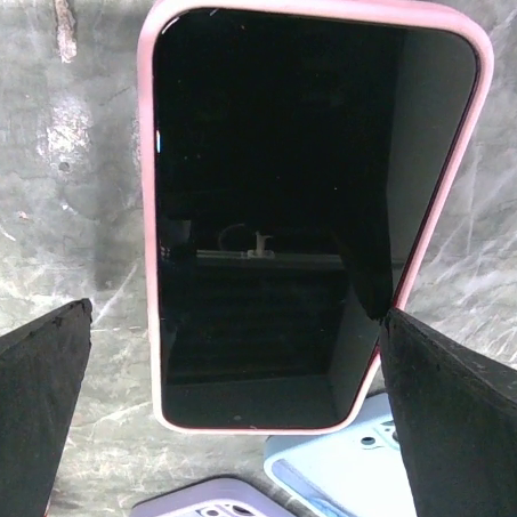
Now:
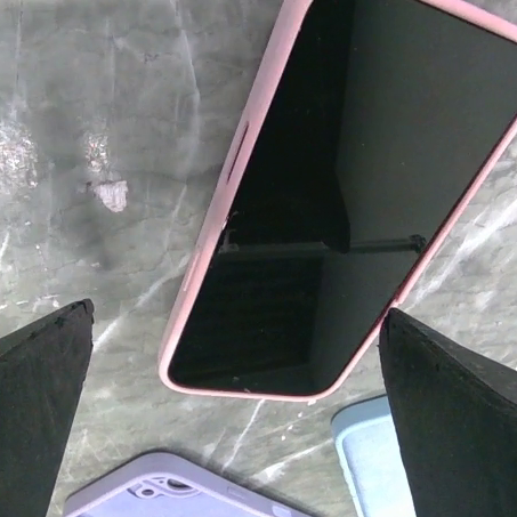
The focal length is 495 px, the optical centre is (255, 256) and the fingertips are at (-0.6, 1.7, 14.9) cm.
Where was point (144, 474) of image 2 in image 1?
[215, 498]
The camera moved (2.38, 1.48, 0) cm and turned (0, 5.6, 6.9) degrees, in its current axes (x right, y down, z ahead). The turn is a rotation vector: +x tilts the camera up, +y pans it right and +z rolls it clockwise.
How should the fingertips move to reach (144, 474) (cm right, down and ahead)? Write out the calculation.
Match in image 1: (215, 498)
Lens distortion: small
With the camera's turn undone = (215, 498) rotated by (0, -5.6, -6.9) degrees = (196, 506)
Disparity in x = 196 − 144 = 52 px
Pixels from centre = 196 − 255 = -59 px
Depth = (focal length × move right − pixels from centre × move ahead) / disparity = (495 × 2.38 − (-59) × 0) / 52 = (1178.1 − 0) / 52 = 1178.1 / 52 = 22.7 cm
Right of the camera = (x − centre x) × depth / focal length = (144 − 255) × 22.7 / 495 = -5.1 cm
Down from the camera = (y − centre y) × depth / focal length = (474 − 256) × 22.7 / 495 = 10.0 cm
Offset = (right, down, depth) − fingertips = (-5.1, 10.0, 22.7) − (-0.6, 1.7, 14.9) = (-4.5, 8.3, 7.8) cm
Between the fingers? no
